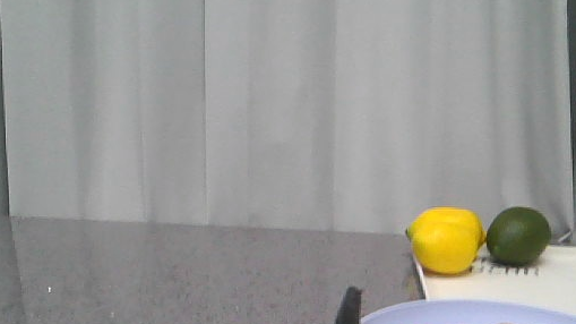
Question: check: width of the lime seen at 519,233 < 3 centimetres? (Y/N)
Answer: N.

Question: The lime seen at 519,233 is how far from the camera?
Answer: 63.0 centimetres.

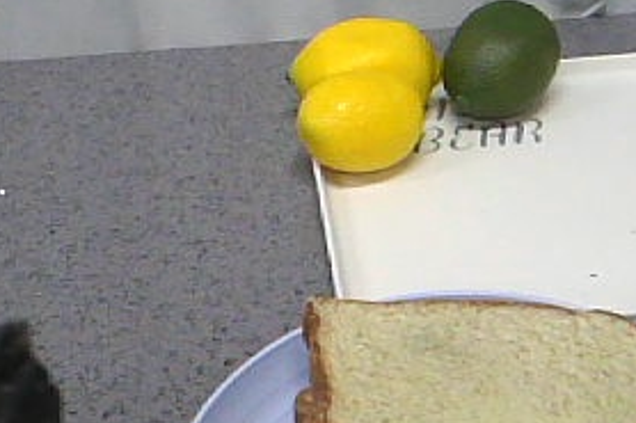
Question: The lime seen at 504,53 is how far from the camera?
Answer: 65.6 centimetres.

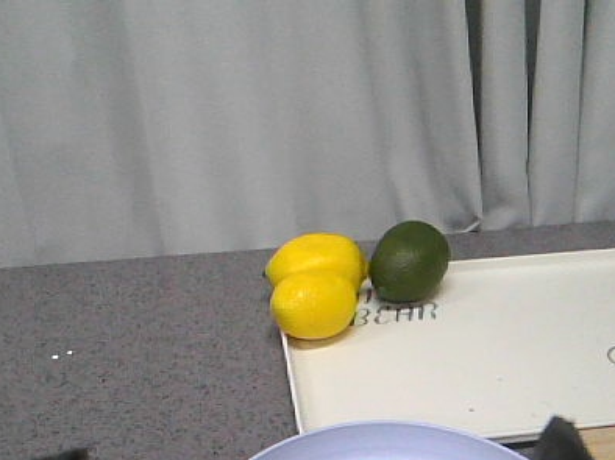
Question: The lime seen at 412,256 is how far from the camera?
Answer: 65.6 centimetres.

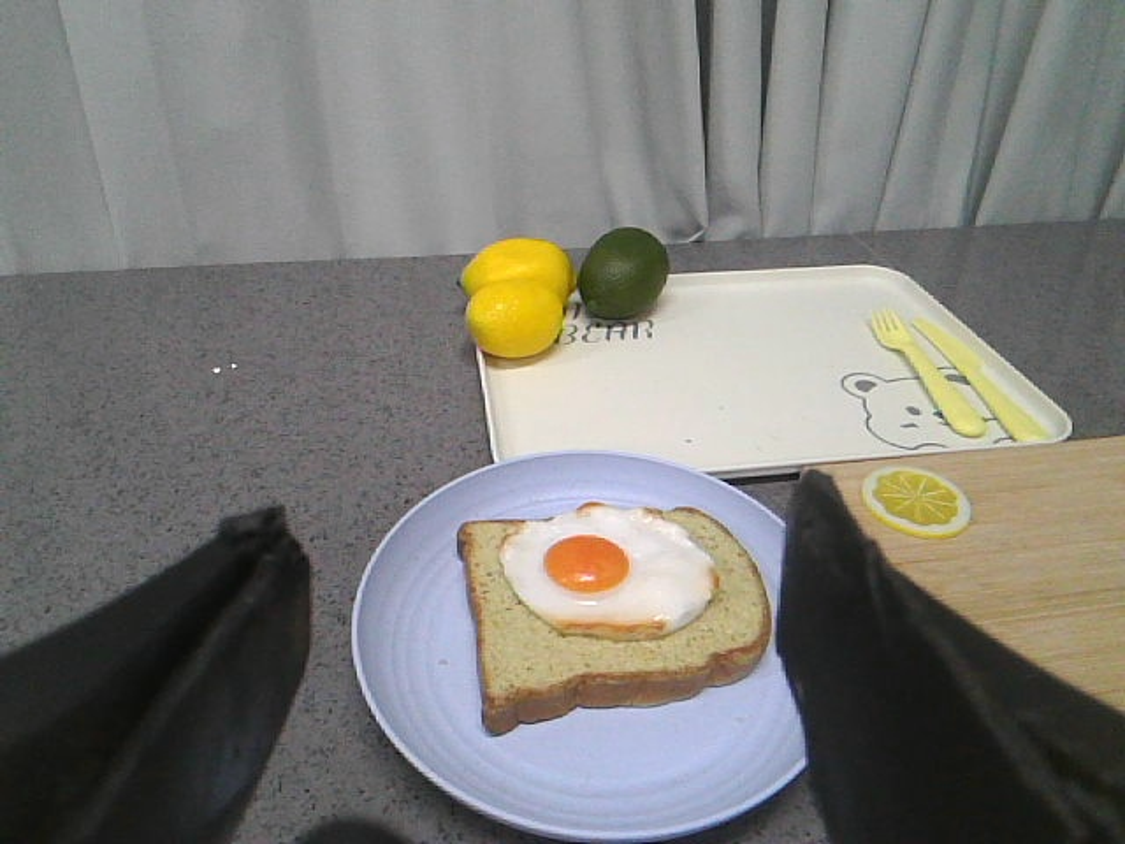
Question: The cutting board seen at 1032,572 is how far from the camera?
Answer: 44.1 centimetres.

